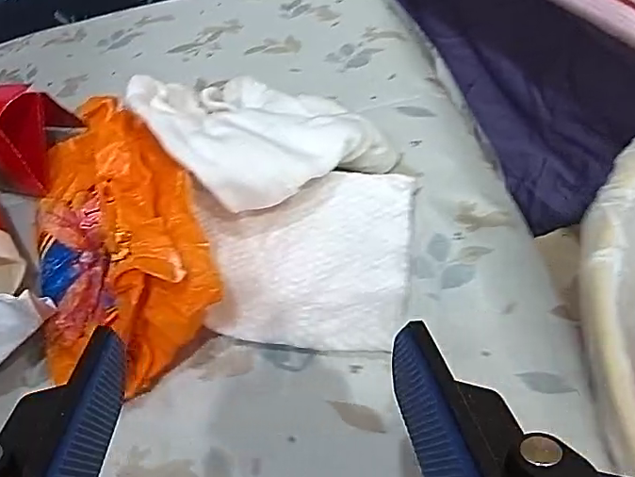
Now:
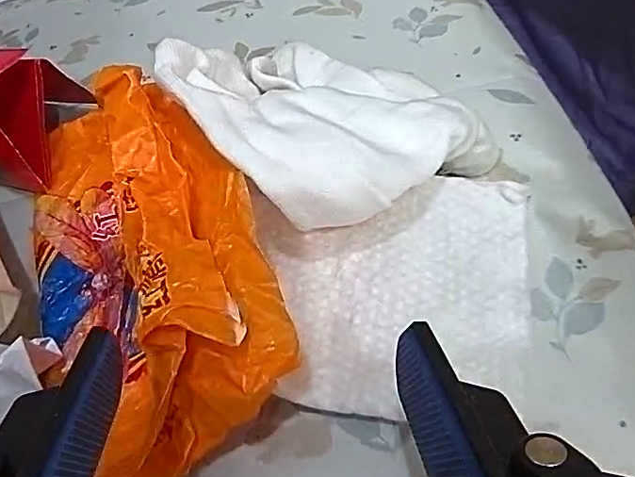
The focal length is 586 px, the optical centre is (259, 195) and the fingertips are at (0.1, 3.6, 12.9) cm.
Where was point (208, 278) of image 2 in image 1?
[160, 239]
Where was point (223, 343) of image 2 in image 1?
[169, 281]
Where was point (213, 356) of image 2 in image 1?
[162, 293]
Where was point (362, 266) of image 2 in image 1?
[280, 239]
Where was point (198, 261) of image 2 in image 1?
[154, 230]
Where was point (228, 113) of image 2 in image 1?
[178, 128]
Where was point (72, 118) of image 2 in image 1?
[65, 138]
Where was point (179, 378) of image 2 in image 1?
[138, 310]
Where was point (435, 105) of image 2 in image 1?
[338, 118]
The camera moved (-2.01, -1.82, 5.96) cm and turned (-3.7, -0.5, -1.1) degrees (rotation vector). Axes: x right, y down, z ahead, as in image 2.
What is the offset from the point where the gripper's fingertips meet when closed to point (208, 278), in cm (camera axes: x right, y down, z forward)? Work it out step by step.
Match in image 1: (160, 239)
Lens distortion: small
With the camera's turn undone = (160, 239) rotated by (3.7, 0.5, 1.1) degrees = (165, 199)
Disparity in y = 199 − 278 = -79 px
Pixels from centre = 199 − 195 = 4 px
Depth = (focal length × move down − pixels from centre × move ahead) / disparity = (586 × (-1.82) − 4 × 5.96) / (-79) = (-1066.52 − 23.84) / (-79) = -1090.36 / (-79) = 13.8 cm
Right of the camera = (x − centre x) × depth / focal length = (208 − 259) × 13.8 / 586 = -1.2 cm
Down from the camera = (y − centre y) × depth / focal length = (278 − 195) × 13.8 / 586 = 2.0 cm
Offset = (right, down, depth) − fingertips = (-1.2, 2.0, 13.8) − (0.1, 3.6, 12.9) = (-1.3, -1.6, 0.9) cm
Between the fingers? maybe
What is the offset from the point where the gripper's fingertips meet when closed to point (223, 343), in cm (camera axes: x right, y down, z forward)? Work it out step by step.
Match in image 1: (169, 281)
Lens distortion: small
With the camera's turn undone = (169, 281) rotated by (3.7, 0.5, 1.1) degrees = (174, 241)
Disparity in y = 241 − 343 = -102 px
Pixels from centre = 241 − 195 = 46 px
Depth = (focal length × move down − pixels from centre × move ahead) / disparity = (586 × (-1.82) − 46 × 5.96) / (-102) = (-1066.52 − 274.16) / (-102) = -1340.68 / (-102) = 13.1 cm
Right of the camera = (x − centre x) × depth / focal length = (223 − 259) × 13.1 / 586 = -0.8 cm
Down from the camera = (y − centre y) × depth / focal length = (343 − 195) × 13.1 / 586 = 3.3 cm
Offset = (right, down, depth) − fingertips = (-0.8, 3.3, 13.1) − (0.1, 3.6, 12.9) = (-0.9, -0.3, 0.2) cm
Between the fingers? yes
